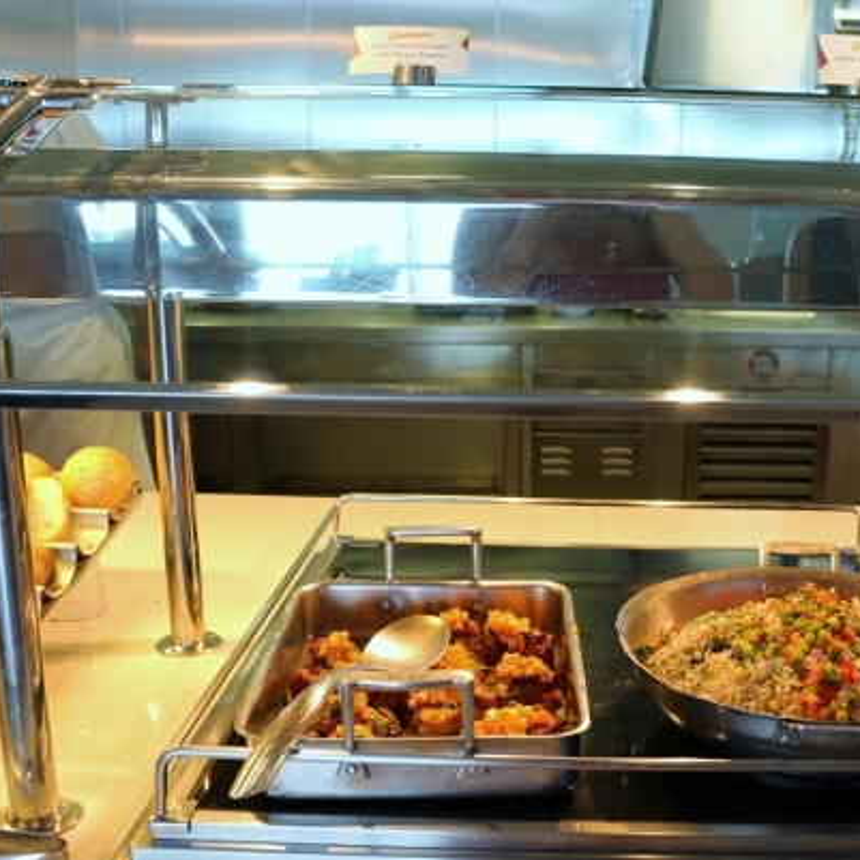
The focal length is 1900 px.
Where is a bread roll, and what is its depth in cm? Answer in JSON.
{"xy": [97, 477], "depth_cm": 206.7}
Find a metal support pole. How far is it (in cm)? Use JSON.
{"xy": [172, 430], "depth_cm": 180.5}
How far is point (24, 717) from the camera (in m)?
1.499
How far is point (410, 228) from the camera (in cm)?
152.5
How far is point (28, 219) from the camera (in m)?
1.513
